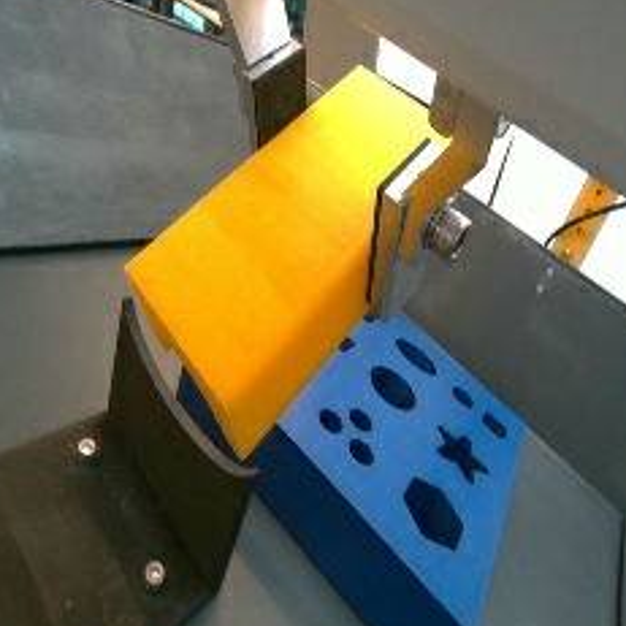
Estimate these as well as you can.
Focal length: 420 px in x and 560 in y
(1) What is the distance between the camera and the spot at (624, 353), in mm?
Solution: 468 millimetres
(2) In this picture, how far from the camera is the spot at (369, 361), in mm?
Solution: 371 millimetres
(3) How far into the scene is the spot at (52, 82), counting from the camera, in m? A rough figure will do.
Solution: 0.40 metres
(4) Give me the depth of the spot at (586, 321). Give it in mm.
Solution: 489 millimetres
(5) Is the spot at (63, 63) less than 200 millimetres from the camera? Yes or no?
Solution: no
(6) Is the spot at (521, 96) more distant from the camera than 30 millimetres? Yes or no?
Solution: yes
